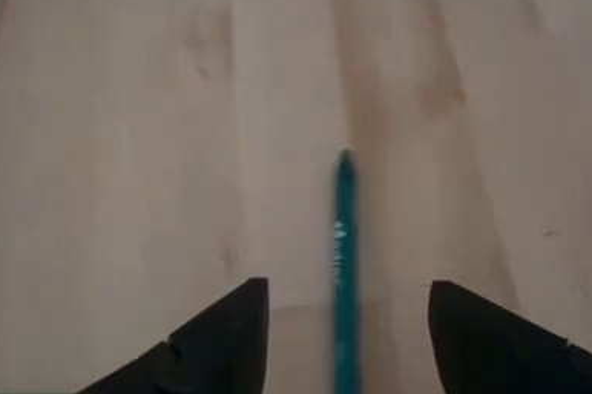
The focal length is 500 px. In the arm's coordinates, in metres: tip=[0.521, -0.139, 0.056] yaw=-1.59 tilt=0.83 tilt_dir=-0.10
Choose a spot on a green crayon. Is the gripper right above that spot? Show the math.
Green crayon: at (345, 287)
Where the gripper would land: (328, 362)
Gap right in the picture ≈ 0.007 m
Gap up in the picture ≈ 0.025 m
Picture right, in the arm's axes = (cos(yaw), sin(yaw)) = (cos(-1.59), sin(-1.59)) = (-0.019, -1.000)
Picture up, in the arm's axes = (-sin(yaw), cos(yaw)) = (1.000, -0.019)
Move = gap right × picture right + gap up × picture up = 0.007 × (-0.019, -1.000) + 0.025 × (1.000, -0.019) = (0.025, -0.007) m
New position = tip + move = (0.521, -0.139) + (0.025, -0.007) = (0.546, -0.146) m
Length of the move = √(0.025² + (-0.007)²) = 0.026 m
Lined up (within 0.02 m)? 0.026 ≥ 0.02, so no
